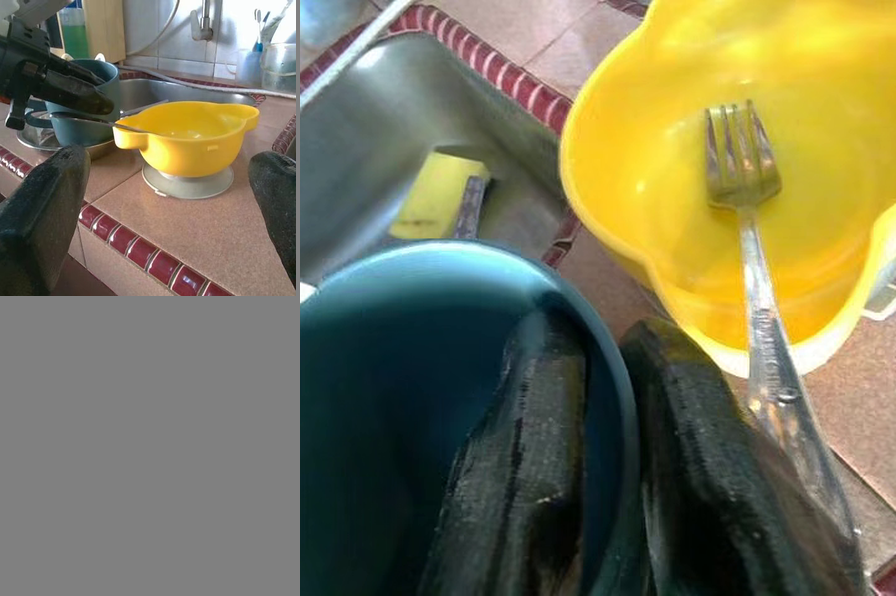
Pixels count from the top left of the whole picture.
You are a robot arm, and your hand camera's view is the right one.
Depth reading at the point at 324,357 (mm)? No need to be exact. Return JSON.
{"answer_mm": 87}
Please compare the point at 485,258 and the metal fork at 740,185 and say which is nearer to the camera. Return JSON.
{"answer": "point at 485,258"}
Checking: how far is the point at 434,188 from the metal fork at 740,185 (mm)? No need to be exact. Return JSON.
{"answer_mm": 360}
